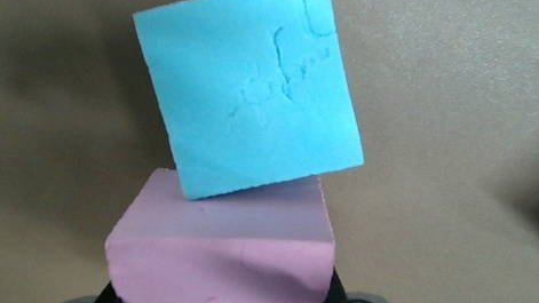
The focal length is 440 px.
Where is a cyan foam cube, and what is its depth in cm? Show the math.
Location: (245, 62)
Endpoints: (162, 110), (342, 65)
Size in pixels = √((342 − 162)² + (110 − 65)²) = 186 px
Actual size ≈ 5.5 cm
Distance = focal length × actual size / size in pixels = 440 × 5.5 / 186 = 13.0 cm
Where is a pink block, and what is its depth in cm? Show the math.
Location: (222, 279)
Endpoints: (110, 273), (331, 273)
Size in pixels = 331 − 110 = 221 px
Actual size ≈ 5.8 cm
Distance = focal length × actual size / size in pixels = 440 × 5.8 / 221 = 11.5 cm
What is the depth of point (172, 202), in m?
0.14
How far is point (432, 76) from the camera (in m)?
0.19
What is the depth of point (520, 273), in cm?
19.8
